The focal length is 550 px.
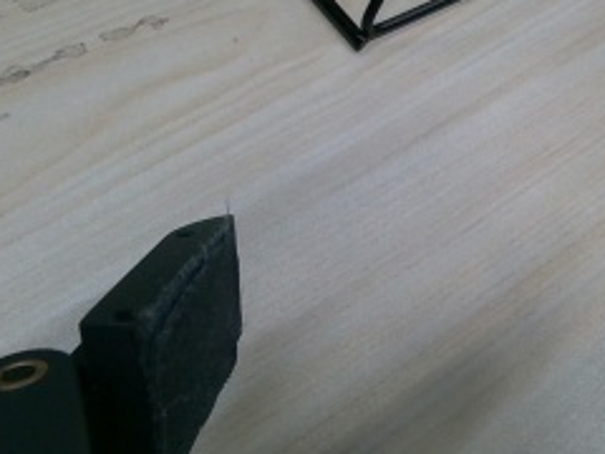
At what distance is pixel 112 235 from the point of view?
0.459ft

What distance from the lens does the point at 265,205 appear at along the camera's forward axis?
5.61 inches

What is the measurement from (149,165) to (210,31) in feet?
0.155

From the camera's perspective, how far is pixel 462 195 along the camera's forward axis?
143mm

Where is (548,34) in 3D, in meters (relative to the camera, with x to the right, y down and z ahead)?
(0.079, -0.063, 0.167)

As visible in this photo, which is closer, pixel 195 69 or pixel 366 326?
pixel 366 326

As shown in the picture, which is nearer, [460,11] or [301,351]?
[301,351]

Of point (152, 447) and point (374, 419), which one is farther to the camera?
point (374, 419)

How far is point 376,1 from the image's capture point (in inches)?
6.08

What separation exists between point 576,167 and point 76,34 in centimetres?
14.8

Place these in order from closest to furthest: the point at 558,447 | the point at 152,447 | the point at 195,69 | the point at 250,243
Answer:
the point at 152,447 → the point at 558,447 → the point at 250,243 → the point at 195,69

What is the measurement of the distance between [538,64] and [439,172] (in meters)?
0.053

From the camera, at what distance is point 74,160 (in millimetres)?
148

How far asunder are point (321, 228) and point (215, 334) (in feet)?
0.194

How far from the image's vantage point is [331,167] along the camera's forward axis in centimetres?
14.7

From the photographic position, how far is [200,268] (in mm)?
80

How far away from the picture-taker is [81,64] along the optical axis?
0.529 feet

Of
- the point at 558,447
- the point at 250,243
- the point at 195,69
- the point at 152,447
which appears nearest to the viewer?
the point at 152,447

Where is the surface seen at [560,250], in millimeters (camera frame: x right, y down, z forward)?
(68, 6, 136)

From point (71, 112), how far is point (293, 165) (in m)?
0.061

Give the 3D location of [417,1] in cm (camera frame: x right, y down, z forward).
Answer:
(3.7, -7.3, 17.2)

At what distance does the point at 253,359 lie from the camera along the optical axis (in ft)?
0.415

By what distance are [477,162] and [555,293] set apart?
0.041 m
